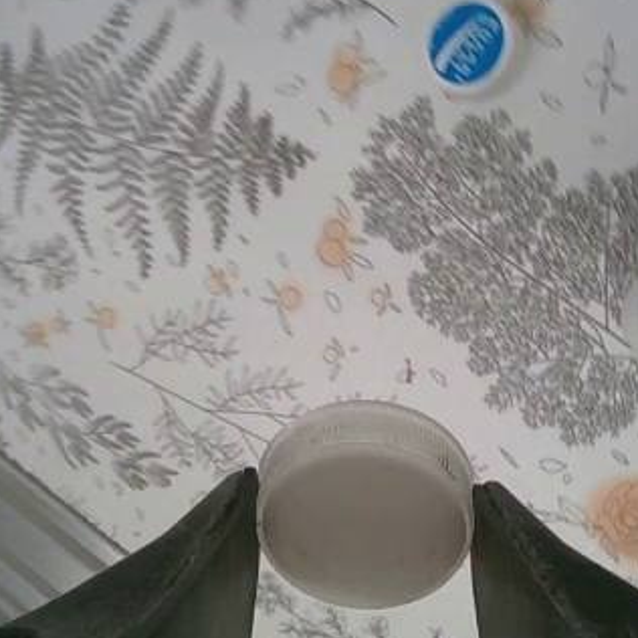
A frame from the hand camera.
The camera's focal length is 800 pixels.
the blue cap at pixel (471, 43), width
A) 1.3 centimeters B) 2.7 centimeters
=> B) 2.7 centimeters
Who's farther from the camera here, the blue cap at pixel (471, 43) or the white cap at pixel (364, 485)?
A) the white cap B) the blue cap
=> B) the blue cap
